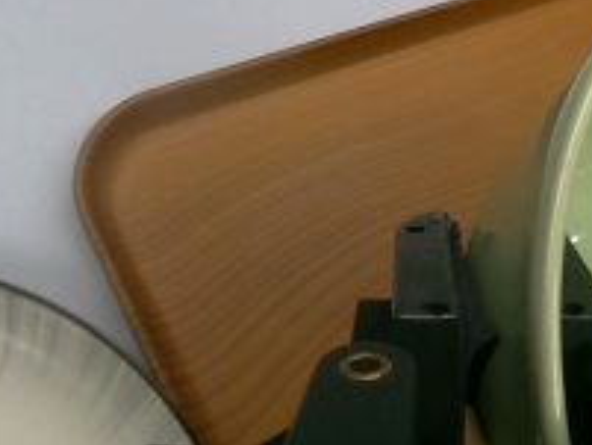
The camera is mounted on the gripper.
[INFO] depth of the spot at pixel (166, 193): 8.2 in
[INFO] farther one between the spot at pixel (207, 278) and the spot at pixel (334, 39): the spot at pixel (334, 39)
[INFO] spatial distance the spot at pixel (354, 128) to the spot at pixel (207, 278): 2.9 in
